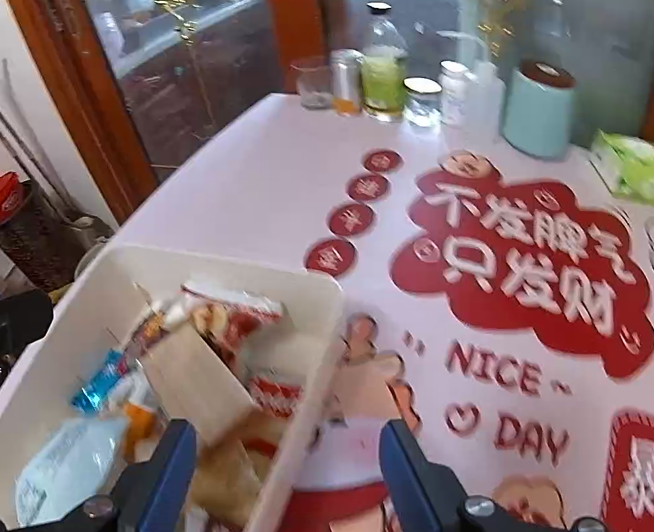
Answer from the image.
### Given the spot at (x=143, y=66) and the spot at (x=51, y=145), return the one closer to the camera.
The spot at (x=143, y=66).

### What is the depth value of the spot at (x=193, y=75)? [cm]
About 87.3 cm.

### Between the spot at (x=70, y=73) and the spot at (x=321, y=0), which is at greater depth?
The spot at (x=70, y=73).

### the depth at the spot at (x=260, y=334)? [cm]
About 35.1 cm.

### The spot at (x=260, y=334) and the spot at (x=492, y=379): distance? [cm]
About 21.3 cm.

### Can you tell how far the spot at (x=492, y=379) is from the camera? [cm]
About 33.1 cm.

